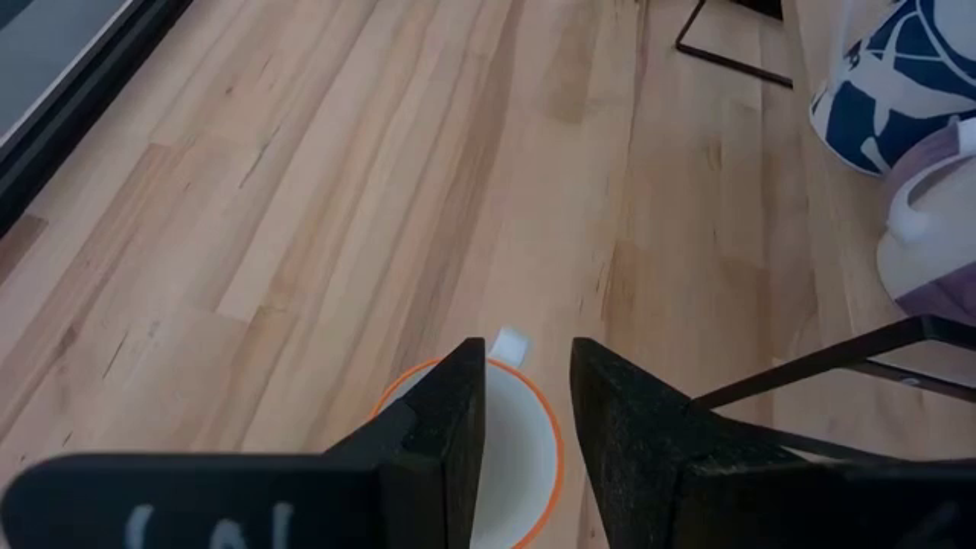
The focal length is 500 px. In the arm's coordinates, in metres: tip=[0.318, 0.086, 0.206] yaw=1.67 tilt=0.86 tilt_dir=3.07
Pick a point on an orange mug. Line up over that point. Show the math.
Orange mug: at (511, 456)
Where the gripper would land: (443, 482)
Error right in the image ≈ 0.021 m
Error up in the image ≈ 0.000 m
Image right, in the arm's axes = (cos(yaw), sin(yaw)) = (cos(1.67), sin(1.67)) = (-0.099, 0.995)
Image up, in the arm's axes = (-sin(yaw), cos(yaw)) = (-0.995, -0.099)
Move = error right × image right + error up × image up = 0.021 × (-0.099, 0.995) + 0.000 × (-0.995, -0.099) = (-0.002, 0.021) m
Goal = tip + move = (0.318, 0.086) + (-0.002, 0.021) = (0.316, 0.107) m
Length of the move = √((-0.002)² + 0.021²) = 0.021 m
Lined up before the move (within 0.02 m)? 0.021 ≥ 0.02, so no
